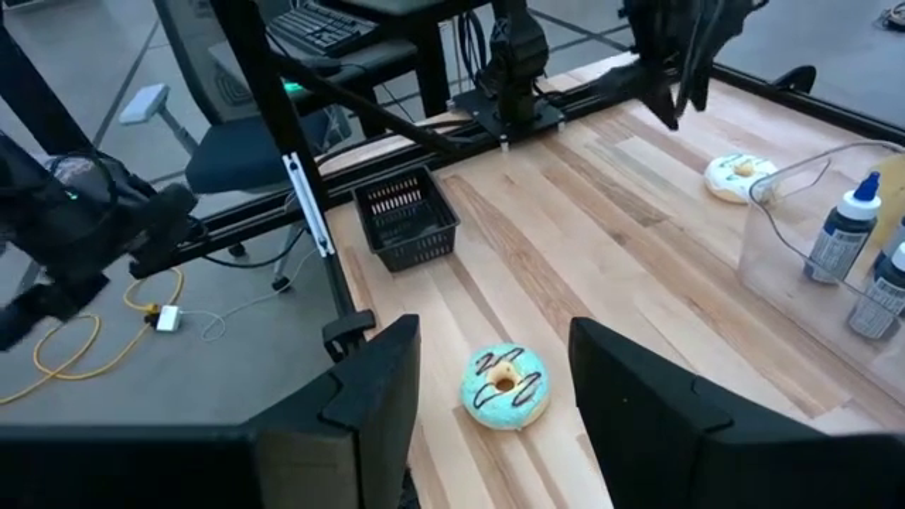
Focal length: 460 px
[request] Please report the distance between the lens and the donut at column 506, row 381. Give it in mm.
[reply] The donut at column 506, row 381 sits about 427 mm away.
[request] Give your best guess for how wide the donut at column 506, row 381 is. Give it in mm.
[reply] 77 mm, roughly.
